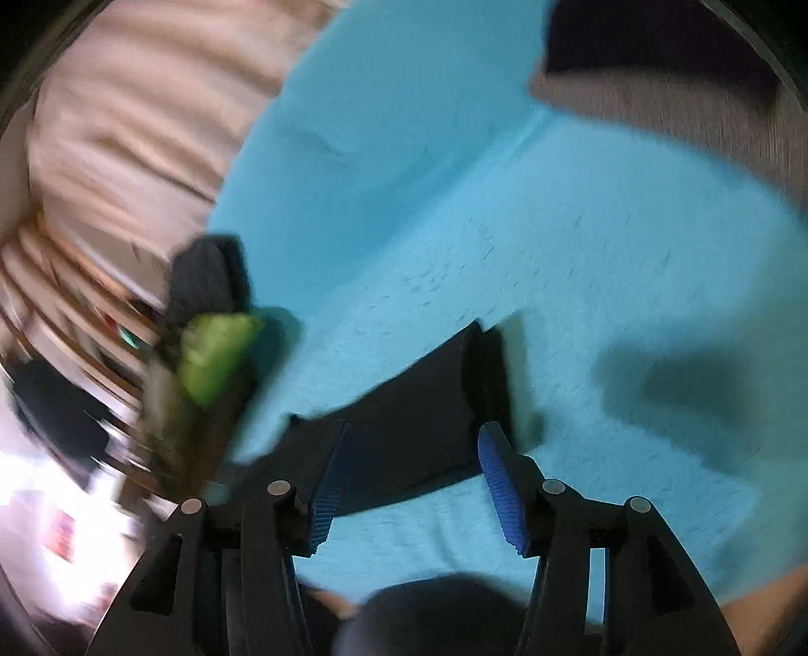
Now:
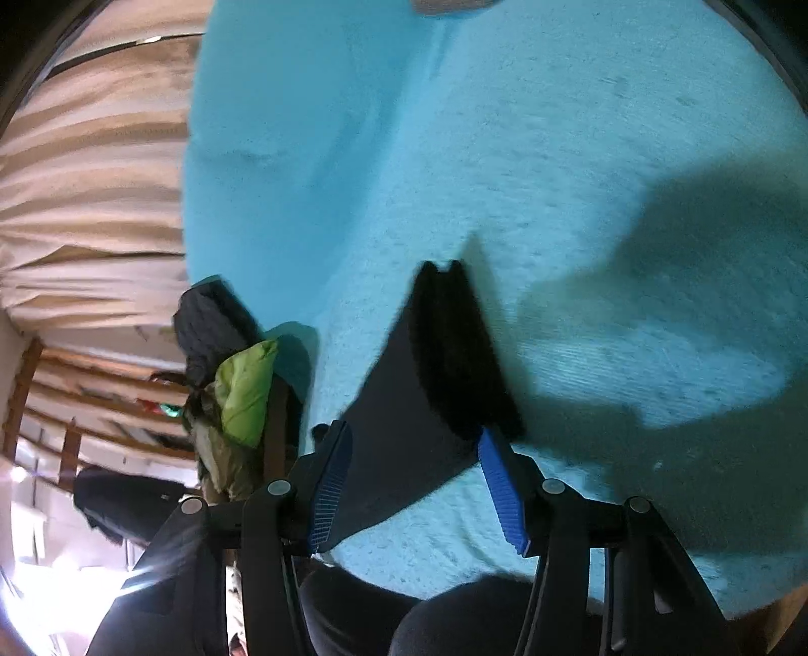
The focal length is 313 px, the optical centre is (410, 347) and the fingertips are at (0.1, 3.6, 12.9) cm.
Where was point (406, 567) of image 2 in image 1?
[358, 561]
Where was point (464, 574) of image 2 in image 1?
[421, 572]
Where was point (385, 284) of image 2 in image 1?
[407, 317]
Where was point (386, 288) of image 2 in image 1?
[407, 321]
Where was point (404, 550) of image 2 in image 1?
[362, 545]
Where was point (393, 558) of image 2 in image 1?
[346, 552]
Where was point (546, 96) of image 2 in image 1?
[608, 235]
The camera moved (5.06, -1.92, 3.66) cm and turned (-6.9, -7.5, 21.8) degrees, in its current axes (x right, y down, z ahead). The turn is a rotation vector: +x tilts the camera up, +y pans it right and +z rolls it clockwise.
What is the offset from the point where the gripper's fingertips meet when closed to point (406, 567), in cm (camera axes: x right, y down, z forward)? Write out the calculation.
Match in image 1: (358, 561)
Lens distortion: too large to triangulate
Depth by eye ≈ 19.9 cm
Right of the camera ≈ -0.3 cm
Down from the camera ≈ 17.0 cm
From the fingertips = (right, down, depth) - fingertips = (-0.3, 17.0, 19.9) - (0.1, 3.6, 12.9) = (-0.4, 13.4, 7.0) cm
Would closing now pinch that exact spot? no
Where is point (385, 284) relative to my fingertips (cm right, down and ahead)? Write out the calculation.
Match in image 1: (407, 317)
Lens distortion: small
Without the rotation = (407, 317) rotated by (6.9, 7.5, -21.8) degrees = (429, 274)
Disparity in x = 429 - 385 = 44 px
Pixels from centre = 429 - 410 = 19 px
Depth = (focal length * move right - pixels from centre * move ahead) / disparity = (313 * 5.06 - 19 * 3.66) / 44 = (1583.78 - 69.54) / 44 = 1514.24 / 44 = 34.4 cm
Right of the camera ≈ -2.8 cm
Down from the camera ≈ -7.1 cm
From the fingertips = (right, down, depth) - fingertips = (-2.8, -7.1, 34.4) - (0.1, 3.6, 12.9) = (-2.9, -10.7, 21.5) cm
Would closing now pinch that exact spot? no
